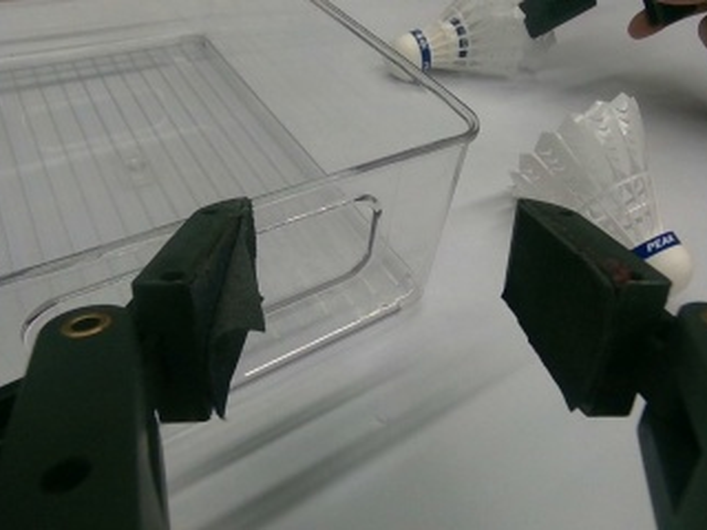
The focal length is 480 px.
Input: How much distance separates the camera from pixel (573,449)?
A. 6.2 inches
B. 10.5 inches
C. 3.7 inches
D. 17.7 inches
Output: A.
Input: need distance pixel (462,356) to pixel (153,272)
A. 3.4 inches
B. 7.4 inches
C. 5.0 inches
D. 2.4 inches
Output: C.
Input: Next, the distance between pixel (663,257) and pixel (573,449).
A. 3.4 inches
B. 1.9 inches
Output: A.
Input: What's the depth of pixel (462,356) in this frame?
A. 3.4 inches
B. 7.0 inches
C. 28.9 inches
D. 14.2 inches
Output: B.
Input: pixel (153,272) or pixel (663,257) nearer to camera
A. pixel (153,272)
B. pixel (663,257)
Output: A.
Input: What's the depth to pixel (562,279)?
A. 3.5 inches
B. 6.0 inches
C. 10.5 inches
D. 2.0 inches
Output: A.
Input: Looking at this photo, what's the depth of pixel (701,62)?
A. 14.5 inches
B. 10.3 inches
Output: A.
